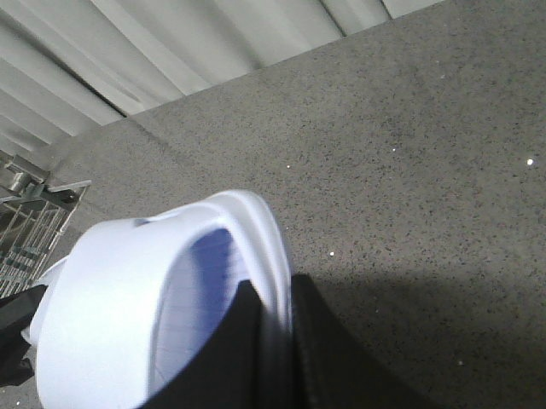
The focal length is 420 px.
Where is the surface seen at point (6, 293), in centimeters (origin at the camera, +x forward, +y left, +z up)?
(87.9, 56.3, -20.4)

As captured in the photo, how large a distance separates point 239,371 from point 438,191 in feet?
1.170

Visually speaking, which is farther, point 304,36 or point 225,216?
point 304,36

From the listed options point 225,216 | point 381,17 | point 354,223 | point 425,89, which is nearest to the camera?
point 225,216

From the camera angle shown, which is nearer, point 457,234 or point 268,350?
point 268,350

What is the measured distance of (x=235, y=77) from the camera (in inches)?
30.05

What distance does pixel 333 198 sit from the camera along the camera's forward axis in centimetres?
46.4

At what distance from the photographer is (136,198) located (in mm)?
749

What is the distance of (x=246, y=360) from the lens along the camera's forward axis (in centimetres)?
7.5

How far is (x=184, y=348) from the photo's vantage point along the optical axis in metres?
0.142

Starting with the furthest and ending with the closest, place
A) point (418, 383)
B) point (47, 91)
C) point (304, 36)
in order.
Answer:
point (47, 91)
point (304, 36)
point (418, 383)

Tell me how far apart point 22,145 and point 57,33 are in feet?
2.291

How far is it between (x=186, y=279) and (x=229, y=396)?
9.0cm

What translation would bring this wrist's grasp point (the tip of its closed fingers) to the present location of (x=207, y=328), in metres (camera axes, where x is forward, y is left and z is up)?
(0.031, 0.025, -0.015)

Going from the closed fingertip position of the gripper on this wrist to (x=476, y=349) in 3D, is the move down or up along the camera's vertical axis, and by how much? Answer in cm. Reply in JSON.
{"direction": "down", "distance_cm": 7.9}

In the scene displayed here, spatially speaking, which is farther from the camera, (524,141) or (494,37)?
(494,37)

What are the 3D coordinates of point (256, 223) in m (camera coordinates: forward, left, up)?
(0.122, 0.006, -0.008)

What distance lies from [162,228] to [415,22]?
0.505 m

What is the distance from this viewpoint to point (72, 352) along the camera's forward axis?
0.138 m

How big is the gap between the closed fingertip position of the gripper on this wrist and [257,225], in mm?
24

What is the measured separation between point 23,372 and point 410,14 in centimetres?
60.8

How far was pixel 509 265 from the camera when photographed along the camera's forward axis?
0.319 m

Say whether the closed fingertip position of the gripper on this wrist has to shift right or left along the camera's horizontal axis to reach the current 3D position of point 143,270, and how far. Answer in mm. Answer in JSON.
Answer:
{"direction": "left", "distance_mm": 44}

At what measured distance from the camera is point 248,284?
0.362 feet

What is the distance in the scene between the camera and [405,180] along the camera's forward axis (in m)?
0.418

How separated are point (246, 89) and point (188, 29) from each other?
0.436 feet

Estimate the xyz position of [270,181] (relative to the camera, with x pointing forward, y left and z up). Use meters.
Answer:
(0.548, 0.008, 0.019)
